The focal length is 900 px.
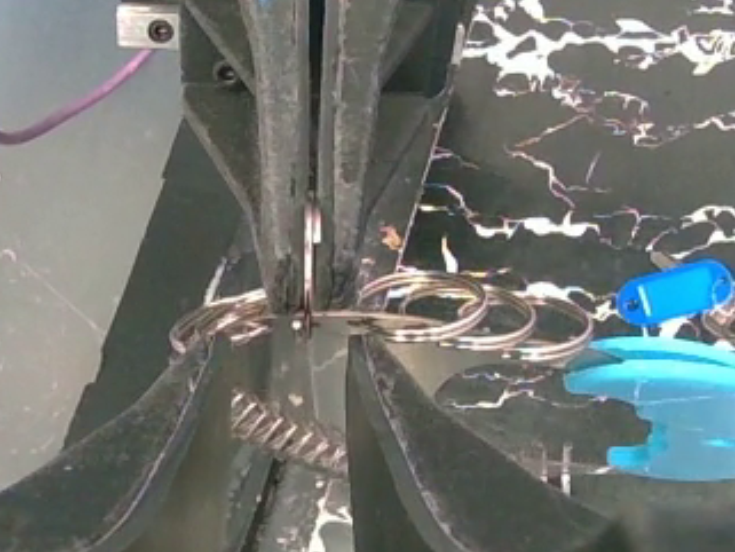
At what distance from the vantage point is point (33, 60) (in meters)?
0.58

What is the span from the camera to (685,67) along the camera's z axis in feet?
1.46

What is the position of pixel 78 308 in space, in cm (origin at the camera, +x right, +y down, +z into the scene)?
(-16.5, 1.8, 50.3)

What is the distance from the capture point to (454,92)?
18.81 inches

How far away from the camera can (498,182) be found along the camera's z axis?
0.45 m

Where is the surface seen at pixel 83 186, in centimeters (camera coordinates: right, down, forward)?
(-17.3, -5.4, 53.3)

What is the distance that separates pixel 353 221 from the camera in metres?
0.14

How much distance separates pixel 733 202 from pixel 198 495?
372 mm

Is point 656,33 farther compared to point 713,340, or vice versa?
point 656,33

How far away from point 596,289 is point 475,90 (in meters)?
0.13

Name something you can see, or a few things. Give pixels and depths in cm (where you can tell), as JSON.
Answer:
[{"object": "keyring", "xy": [445, 305]}, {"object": "small blue key", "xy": [674, 296], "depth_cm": 40.8}]

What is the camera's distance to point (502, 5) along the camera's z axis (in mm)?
488

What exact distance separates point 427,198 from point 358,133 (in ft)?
1.06

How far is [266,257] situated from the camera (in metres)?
0.14

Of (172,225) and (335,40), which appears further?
(172,225)

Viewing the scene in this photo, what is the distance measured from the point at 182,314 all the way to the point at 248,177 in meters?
0.32

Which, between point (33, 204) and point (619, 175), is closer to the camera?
point (619, 175)

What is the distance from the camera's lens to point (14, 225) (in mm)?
539
